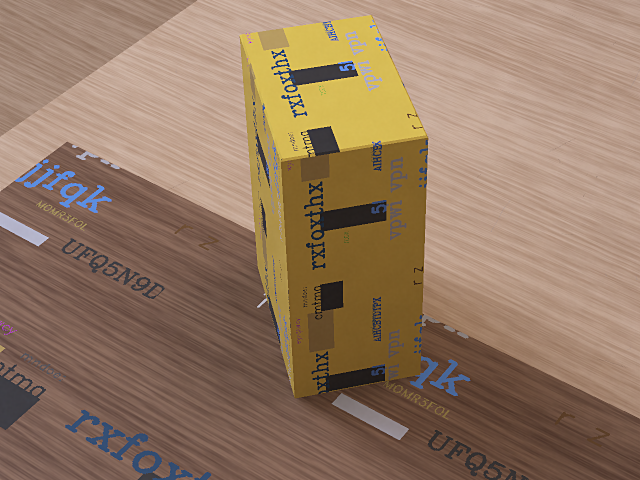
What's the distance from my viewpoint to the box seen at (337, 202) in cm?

58.3

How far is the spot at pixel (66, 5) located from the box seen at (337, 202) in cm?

209.2

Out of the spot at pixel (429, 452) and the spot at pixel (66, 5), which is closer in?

spot at pixel (429, 452)

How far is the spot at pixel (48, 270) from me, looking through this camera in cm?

73.2

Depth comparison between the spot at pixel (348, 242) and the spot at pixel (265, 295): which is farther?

spot at pixel (265, 295)

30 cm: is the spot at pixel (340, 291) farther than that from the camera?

yes

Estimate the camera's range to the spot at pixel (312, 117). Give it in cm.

58.2

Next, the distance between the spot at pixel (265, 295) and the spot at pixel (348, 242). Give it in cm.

12.3

